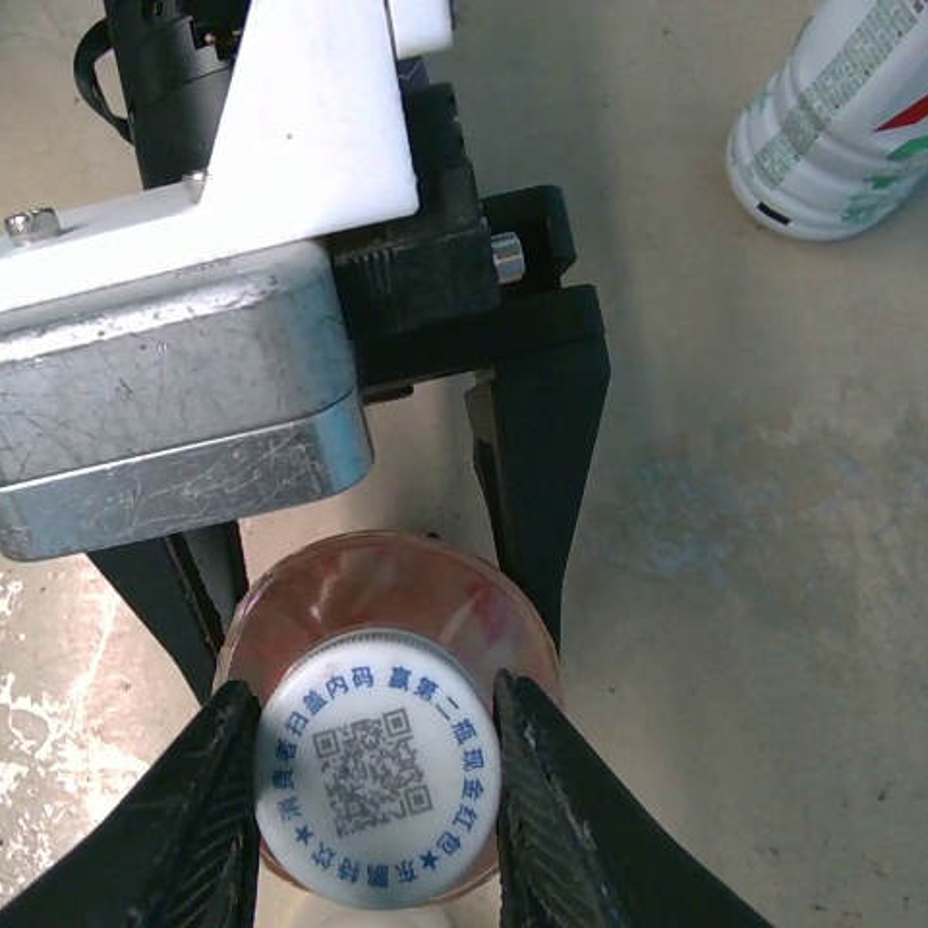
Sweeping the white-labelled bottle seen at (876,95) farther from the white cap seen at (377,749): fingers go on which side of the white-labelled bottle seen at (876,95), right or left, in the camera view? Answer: Left.
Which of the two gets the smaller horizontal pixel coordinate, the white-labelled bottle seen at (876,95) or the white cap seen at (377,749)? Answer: The white cap.
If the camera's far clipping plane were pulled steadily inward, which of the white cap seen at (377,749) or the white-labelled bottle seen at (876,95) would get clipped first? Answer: The white-labelled bottle.
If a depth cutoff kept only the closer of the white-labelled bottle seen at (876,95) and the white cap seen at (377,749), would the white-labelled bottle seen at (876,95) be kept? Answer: No.
